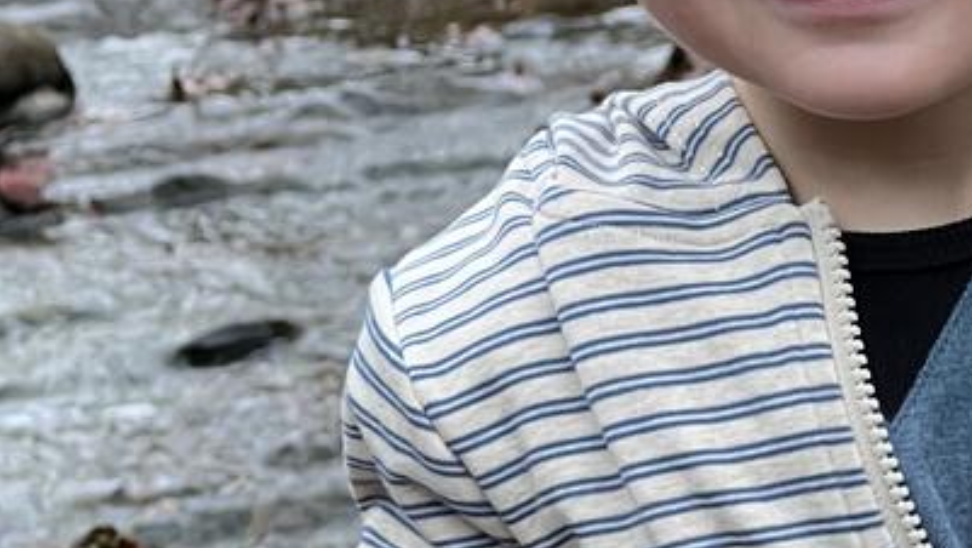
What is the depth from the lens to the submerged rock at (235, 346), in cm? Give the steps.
Edges: (172, 362), (298, 324)
Real span across the view ≈ 29.8 cm
Apparent span = √((298 - 172)² + (362 - 324)²) = 132 px
Focal length ≈ 3200 px
Distance from the camera = focal length · real span / apparent span = 3200 · 29.8 / 132 = 722.4 cm
